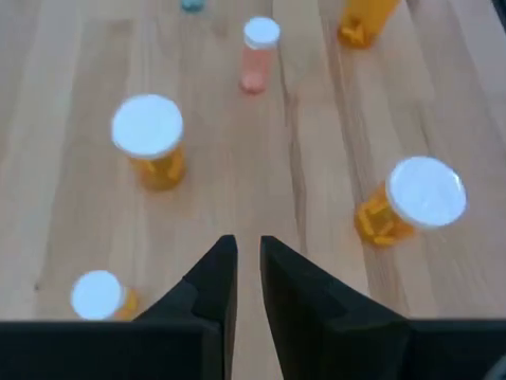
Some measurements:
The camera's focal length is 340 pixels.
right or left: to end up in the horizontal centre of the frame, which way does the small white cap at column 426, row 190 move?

left

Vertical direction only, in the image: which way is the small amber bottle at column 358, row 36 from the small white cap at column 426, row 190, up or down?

up

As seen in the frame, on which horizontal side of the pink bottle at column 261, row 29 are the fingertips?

left

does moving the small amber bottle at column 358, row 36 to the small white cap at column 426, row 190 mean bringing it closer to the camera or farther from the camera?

closer

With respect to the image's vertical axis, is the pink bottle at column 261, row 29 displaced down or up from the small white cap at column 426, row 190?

up

